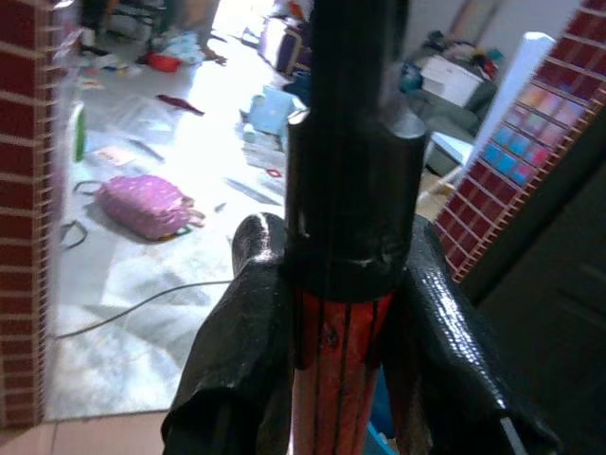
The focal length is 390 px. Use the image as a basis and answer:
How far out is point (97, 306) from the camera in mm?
996

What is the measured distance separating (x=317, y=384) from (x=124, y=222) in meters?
1.29

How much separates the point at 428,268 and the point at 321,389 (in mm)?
35

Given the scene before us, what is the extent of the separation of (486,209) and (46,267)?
2.857 ft

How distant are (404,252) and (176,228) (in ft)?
4.28

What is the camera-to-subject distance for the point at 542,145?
2.614 ft

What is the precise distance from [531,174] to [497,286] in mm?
307

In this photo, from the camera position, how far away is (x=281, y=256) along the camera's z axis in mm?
76

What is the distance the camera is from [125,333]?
970 mm

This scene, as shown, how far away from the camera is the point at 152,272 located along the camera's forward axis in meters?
1.15

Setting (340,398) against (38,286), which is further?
(38,286)

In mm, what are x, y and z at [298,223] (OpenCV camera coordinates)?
(-1, -1, 65)

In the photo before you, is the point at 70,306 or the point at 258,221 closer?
the point at 258,221

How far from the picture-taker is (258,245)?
0.08m

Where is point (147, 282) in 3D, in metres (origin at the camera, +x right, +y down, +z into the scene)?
(-0.459, 0.156, 1.117)

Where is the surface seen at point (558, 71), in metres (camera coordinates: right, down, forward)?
(0.526, -0.329, 0.803)

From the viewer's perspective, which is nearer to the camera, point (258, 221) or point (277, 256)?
point (277, 256)

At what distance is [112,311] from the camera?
1003 millimetres

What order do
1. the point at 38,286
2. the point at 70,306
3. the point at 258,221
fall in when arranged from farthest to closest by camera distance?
the point at 70,306 > the point at 38,286 > the point at 258,221

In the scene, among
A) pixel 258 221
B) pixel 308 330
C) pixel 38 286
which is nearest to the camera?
pixel 308 330

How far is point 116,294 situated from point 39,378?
364 mm

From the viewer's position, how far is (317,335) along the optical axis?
7.3 centimetres

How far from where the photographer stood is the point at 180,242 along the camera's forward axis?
1.31m
